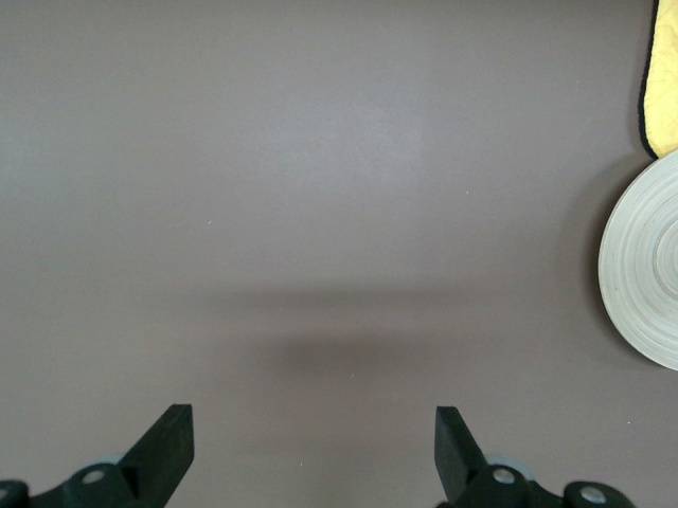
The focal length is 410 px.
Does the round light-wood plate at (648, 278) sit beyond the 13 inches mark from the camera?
yes
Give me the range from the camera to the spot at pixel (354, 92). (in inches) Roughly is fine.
20 inches
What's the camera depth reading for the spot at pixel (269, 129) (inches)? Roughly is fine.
20 inches
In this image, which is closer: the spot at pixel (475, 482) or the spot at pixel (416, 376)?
the spot at pixel (475, 482)
